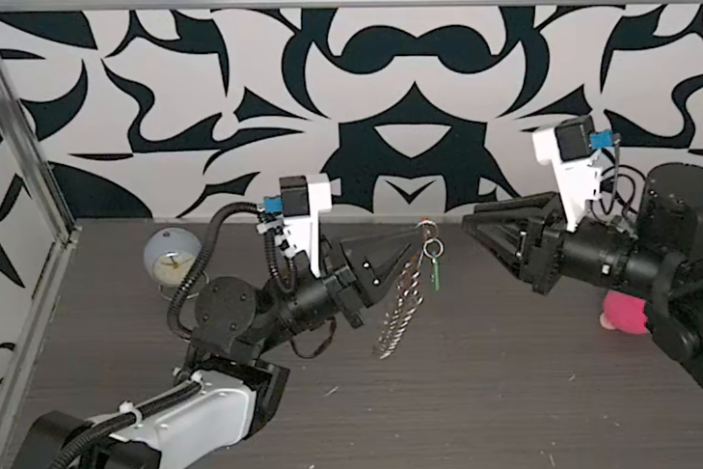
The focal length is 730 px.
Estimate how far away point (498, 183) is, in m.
1.236
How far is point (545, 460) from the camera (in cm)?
96.6
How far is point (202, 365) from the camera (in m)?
0.696
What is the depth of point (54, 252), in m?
1.276
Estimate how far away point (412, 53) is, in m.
1.046
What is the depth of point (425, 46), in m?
1.043
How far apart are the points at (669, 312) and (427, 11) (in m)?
0.592
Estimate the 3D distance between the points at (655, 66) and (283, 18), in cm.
54.0
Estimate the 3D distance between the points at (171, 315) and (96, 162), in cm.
70.4
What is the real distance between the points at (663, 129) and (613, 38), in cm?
19.9
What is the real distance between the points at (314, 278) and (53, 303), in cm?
67.6
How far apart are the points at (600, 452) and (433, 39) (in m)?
0.619
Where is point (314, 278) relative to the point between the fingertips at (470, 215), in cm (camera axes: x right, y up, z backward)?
-15.0, -6.1, 0.4
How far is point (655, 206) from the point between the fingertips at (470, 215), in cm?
18.7
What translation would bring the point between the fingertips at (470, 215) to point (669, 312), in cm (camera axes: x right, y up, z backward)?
14.2, -9.1, 13.0
